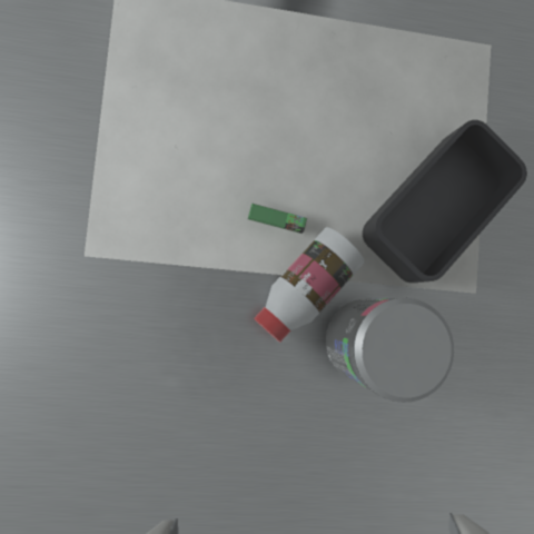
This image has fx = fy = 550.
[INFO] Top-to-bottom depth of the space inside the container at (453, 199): 3.9cm
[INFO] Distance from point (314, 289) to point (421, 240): 12.4cm
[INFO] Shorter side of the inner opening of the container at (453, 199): 6.6cm
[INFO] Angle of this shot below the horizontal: 83°
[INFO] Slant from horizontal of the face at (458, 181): 0°
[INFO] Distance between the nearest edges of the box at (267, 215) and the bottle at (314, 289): 1.2cm
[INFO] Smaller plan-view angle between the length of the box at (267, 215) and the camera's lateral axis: 14°
